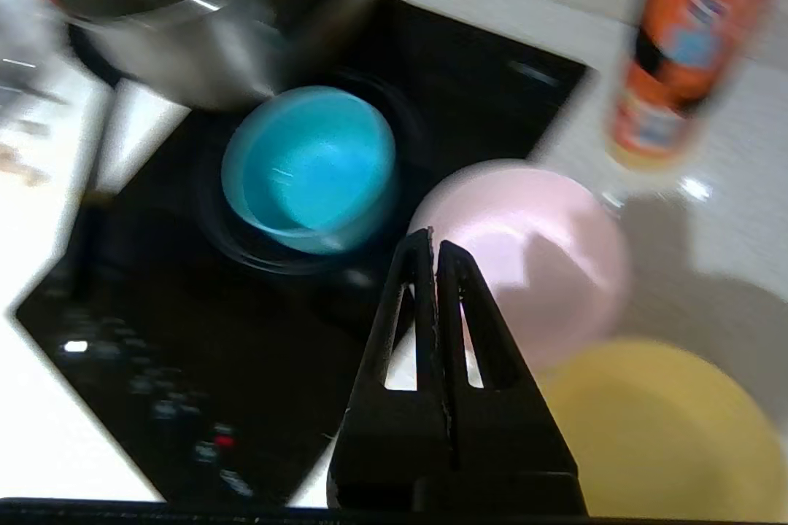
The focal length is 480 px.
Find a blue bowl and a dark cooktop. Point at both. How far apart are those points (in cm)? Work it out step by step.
Blue bowl: at (309, 166), depth: about 35.9 cm
Dark cooktop: at (157, 351), depth: about 34.9 cm
Offset across the image: about 17.7 cm
Depth offset = 35.9 - 34.9 = 1.0 cm
Distance = sqrt(offset across the image^2 + depth offset^2) = sqrt(17.7^2 + 1.0^2) = 17.7 cm
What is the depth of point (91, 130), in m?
0.437
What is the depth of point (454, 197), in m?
0.312
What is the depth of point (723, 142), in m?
0.311
